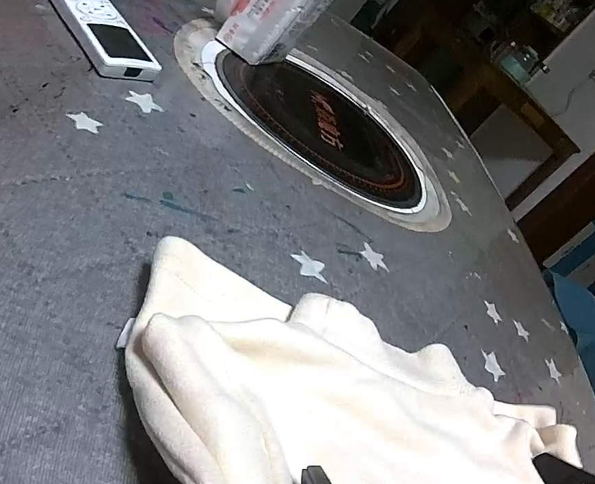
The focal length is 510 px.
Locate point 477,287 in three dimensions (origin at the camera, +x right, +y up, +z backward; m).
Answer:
(0.158, -0.035, -0.425)

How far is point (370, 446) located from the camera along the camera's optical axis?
0.626 ft

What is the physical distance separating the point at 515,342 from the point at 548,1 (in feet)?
11.574

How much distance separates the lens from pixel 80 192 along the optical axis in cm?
22.4

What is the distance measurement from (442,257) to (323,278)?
0.170 meters

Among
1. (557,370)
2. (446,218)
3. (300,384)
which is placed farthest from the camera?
(446,218)

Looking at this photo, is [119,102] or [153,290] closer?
[153,290]

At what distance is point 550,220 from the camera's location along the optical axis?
243.6cm

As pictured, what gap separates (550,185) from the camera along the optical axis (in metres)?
2.447

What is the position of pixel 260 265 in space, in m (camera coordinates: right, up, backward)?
(-0.019, -0.012, -0.262)

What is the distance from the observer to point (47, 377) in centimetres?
15.2

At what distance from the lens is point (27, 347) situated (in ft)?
0.509

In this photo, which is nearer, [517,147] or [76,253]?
[76,253]

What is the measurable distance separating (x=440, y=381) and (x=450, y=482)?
6.3 centimetres

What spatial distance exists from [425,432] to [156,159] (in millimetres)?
199

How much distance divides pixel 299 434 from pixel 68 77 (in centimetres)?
25.6

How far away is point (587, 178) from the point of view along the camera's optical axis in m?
2.259

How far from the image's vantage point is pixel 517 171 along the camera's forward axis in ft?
8.782

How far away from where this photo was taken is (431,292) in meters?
0.361

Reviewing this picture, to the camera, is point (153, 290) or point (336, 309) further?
point (336, 309)

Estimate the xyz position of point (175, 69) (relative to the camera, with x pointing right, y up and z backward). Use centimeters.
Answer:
(-9.1, 13.8, -37.5)

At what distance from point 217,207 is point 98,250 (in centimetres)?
8.5

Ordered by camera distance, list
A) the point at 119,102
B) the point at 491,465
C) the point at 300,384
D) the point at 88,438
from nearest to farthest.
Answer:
the point at 88,438, the point at 300,384, the point at 491,465, the point at 119,102
